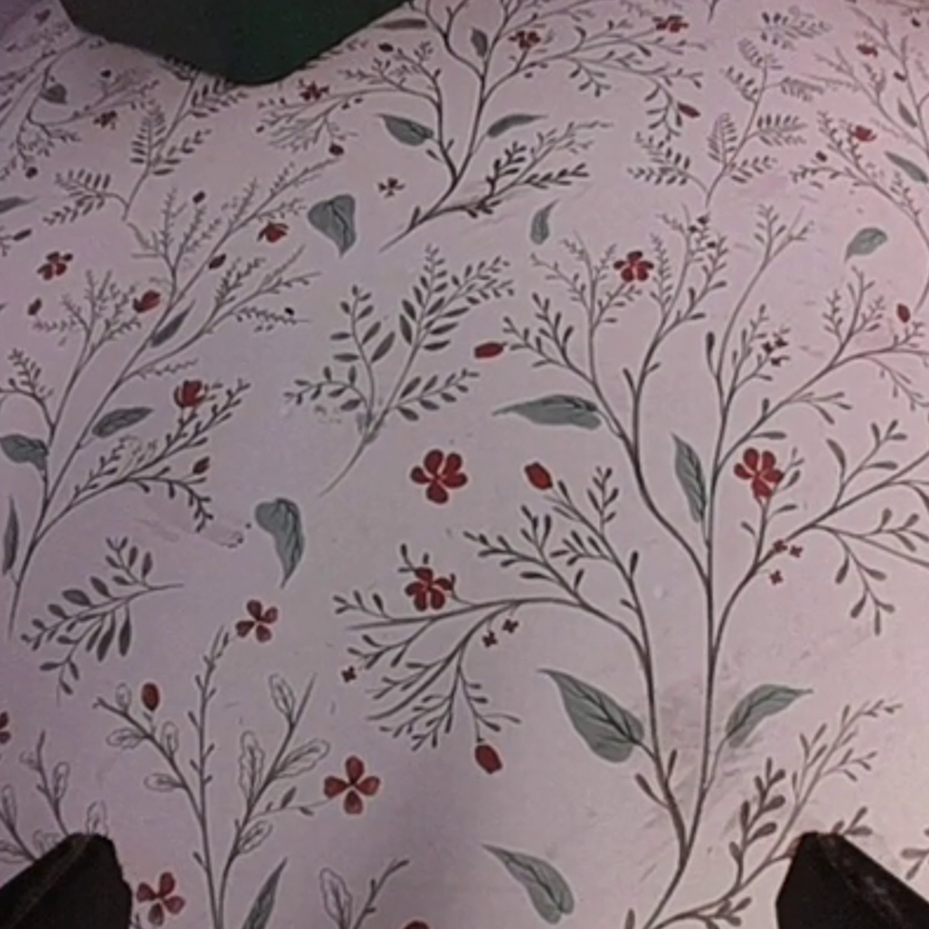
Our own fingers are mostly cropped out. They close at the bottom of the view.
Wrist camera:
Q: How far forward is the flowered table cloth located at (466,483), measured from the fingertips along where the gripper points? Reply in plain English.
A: The approach depth from the fingertips to the flowered table cloth located at (466,483) is about 5.9 in.
